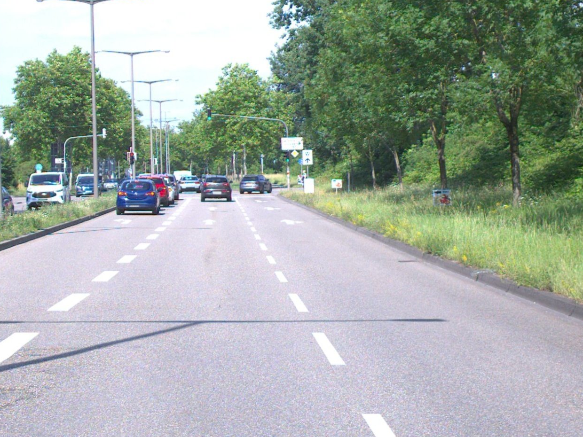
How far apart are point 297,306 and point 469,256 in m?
9.81

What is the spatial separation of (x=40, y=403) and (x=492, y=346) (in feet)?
18.4

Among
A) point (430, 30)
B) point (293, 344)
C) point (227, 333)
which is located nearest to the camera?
point (293, 344)

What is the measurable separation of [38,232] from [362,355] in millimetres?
27816

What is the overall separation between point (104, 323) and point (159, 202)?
49.0 metres

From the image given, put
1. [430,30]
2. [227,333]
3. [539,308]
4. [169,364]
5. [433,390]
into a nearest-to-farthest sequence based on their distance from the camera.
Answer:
[433,390] < [169,364] < [227,333] < [539,308] < [430,30]

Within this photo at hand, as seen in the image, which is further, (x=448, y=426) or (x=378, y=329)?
(x=378, y=329)

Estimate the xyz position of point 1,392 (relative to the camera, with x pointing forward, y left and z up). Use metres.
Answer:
(11.79, 2.13, -1.27)

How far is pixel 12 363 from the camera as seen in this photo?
13513 millimetres

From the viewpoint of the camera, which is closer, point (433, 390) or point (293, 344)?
point (433, 390)

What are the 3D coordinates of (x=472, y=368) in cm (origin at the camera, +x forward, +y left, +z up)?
(1341, -150, -124)

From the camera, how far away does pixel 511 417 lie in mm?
10751

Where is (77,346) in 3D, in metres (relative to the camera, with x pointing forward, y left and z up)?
(14.92, 1.99, -1.18)

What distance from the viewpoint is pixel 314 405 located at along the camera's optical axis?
11.1 m

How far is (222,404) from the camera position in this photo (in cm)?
1114

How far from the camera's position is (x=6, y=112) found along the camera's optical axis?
140ft

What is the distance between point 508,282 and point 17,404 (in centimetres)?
1394

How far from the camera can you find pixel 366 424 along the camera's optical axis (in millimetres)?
10244

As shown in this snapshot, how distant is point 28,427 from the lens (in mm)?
10020

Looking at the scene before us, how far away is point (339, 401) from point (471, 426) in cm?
137

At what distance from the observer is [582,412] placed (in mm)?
10926

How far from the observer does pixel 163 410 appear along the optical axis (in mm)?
10708

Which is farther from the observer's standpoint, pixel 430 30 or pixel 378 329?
pixel 430 30
